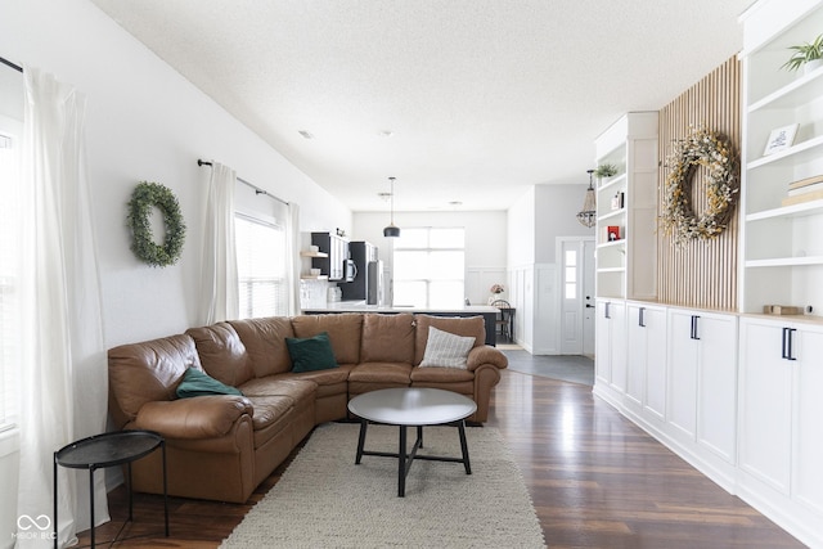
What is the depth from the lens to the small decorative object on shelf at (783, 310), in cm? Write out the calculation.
Opposite edges: (762, 309), (804, 311)
Real size across the view ≈ 25.5 cm
Size in pixels = √((804 - 762)² + (311 - 309)²) = 42 px
Focal length ≈ 410 px
Distance from the camera = focal length × real size / size in pixels = 410 × 25.5 / 42 = 248.9 cm
